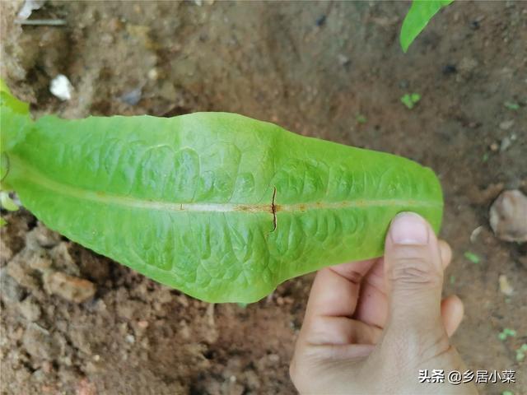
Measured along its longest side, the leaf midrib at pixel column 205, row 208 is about 17 cm.
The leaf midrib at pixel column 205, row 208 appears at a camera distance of 27 cm.
